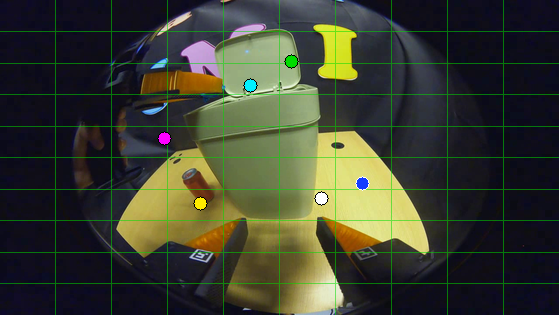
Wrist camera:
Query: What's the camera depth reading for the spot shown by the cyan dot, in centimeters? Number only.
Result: 28.9
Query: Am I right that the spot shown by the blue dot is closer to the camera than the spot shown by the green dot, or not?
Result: no
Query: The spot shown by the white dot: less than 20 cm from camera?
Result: no
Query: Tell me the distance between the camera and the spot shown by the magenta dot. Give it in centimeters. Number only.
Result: 64.8
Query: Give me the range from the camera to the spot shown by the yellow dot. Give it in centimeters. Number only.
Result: 37.9
